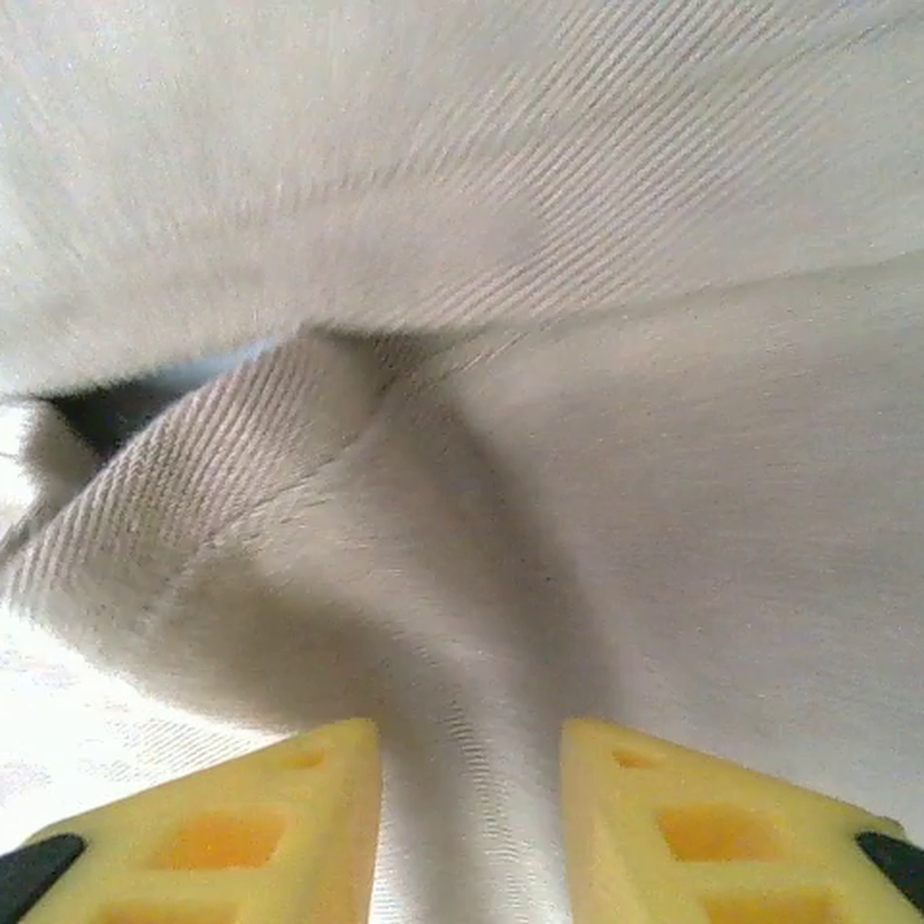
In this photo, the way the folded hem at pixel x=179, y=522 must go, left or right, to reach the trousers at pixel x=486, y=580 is right.
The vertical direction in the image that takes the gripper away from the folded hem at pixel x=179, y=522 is down.
